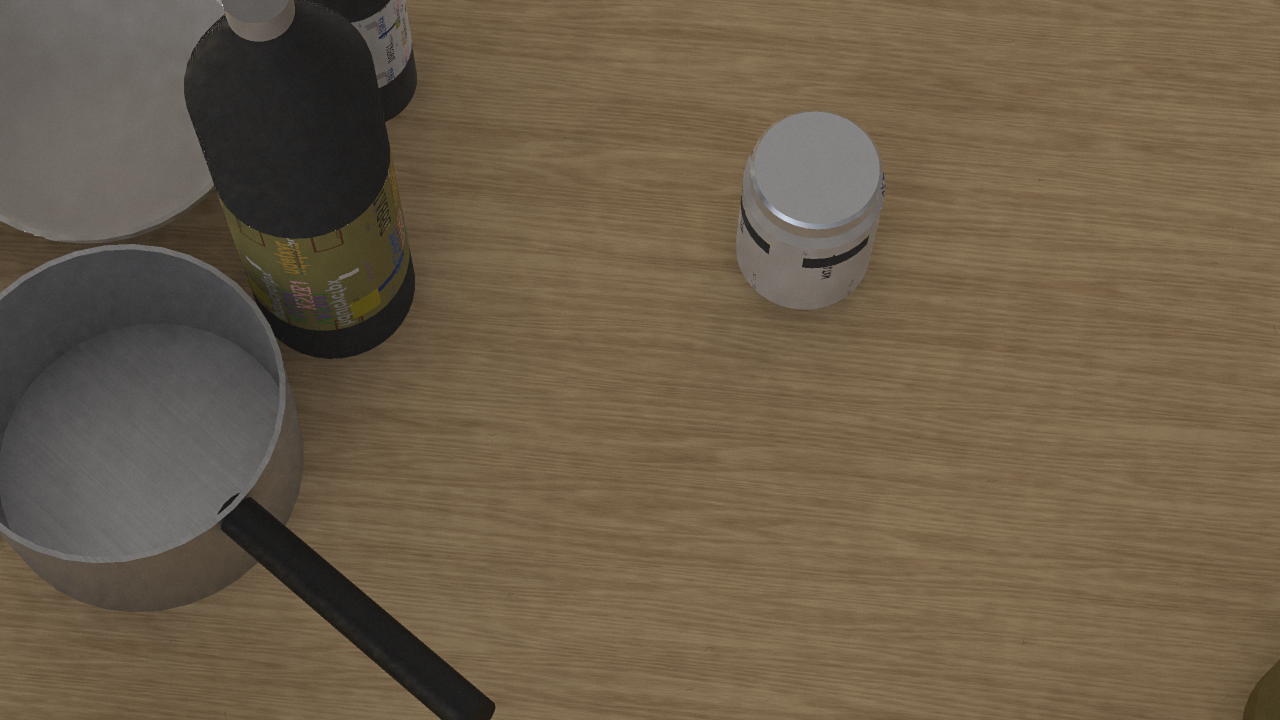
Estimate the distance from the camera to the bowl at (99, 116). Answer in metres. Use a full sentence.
In this image, the depth of the bowl at (99, 116) is roughly 1.34m.

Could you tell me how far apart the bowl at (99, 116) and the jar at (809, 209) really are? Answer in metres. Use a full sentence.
The direct distance between the bowl at (99, 116) and the jar at (809, 209) works out to 0.42m.

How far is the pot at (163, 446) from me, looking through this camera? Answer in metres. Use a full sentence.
Measured from the camera, the pot at (163, 446) is 1.27m away.

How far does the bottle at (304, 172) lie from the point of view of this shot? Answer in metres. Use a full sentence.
In camera coordinates, the bottle at (304, 172) has a depth of 1.09m.

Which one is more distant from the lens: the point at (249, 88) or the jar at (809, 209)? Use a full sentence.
Of the point at (249, 88) and the jar at (809, 209), the more remote from the camera is the jar at (809, 209).

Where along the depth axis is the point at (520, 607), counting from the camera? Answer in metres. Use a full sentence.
The z-distance from the camera to the point at (520, 607) is 1.24m.

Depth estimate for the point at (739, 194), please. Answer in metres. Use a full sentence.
The point at (739, 194) is at a depth of 1.33m.

